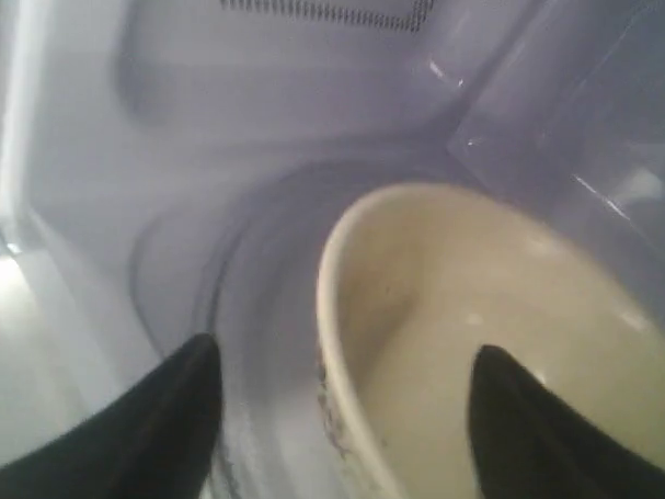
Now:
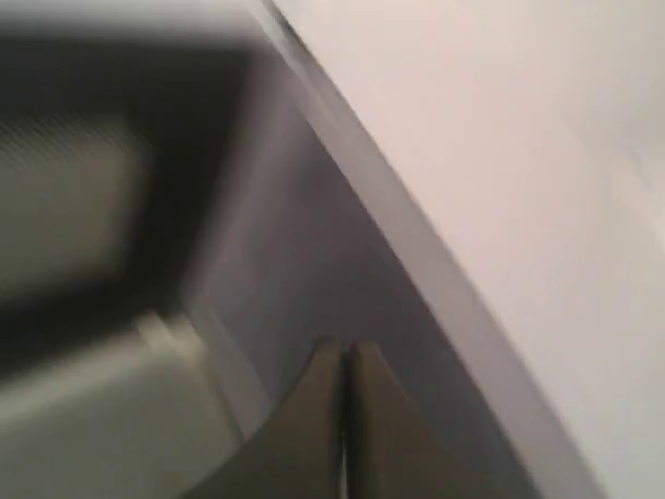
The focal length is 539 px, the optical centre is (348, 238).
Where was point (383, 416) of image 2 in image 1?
on the gripper
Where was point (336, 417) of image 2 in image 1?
on the gripper
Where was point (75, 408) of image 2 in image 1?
out of view
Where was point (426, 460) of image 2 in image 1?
on the gripper
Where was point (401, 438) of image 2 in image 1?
on the gripper
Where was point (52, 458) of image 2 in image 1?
out of view
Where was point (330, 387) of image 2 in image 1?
on the gripper
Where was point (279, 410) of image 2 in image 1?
on the gripper
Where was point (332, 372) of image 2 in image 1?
on the gripper
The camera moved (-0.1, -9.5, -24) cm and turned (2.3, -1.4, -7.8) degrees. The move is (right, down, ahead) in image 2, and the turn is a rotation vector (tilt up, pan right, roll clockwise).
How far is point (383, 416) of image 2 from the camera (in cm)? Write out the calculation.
Match in image 1: it moves with the camera, so can't triangulate
Estimated depth ~ 8.5 cm
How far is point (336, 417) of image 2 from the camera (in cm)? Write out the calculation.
Match in image 1: it moves with the camera, so can't triangulate
Estimated depth ~ 8.7 cm
